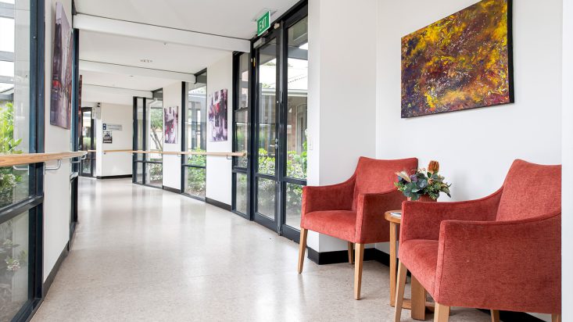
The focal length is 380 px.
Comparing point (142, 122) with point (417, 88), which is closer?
point (417, 88)

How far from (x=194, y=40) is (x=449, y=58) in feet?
11.8

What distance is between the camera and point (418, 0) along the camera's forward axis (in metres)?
3.26

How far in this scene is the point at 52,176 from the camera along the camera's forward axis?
9.45 ft

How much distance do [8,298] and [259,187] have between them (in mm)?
3712

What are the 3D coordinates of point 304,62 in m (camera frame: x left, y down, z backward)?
(-0.20, -1.12, -4.29)

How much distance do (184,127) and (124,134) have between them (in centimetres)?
540

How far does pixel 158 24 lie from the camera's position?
5000 millimetres

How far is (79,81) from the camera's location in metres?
5.14

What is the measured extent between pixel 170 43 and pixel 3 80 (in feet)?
12.9

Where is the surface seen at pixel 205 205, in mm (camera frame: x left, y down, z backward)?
(1526, 829, -7137)

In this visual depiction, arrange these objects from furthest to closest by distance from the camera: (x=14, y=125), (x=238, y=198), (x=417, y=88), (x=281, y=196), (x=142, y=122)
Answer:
(x=142, y=122) > (x=238, y=198) > (x=281, y=196) > (x=417, y=88) > (x=14, y=125)

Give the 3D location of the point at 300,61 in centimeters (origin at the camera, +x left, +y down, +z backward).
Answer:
(-16, -115, -439)

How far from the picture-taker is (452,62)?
282 cm

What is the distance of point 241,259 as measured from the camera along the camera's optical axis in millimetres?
3611

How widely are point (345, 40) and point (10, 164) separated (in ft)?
9.86

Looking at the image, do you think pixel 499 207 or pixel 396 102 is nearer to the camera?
pixel 499 207

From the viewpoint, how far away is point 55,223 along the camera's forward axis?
3.02 m

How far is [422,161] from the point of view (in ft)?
10.5

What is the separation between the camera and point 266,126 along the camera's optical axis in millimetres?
5270

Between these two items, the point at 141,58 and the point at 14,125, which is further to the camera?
the point at 141,58

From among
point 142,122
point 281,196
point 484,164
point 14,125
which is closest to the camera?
point 14,125

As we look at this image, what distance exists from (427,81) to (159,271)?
8.97ft
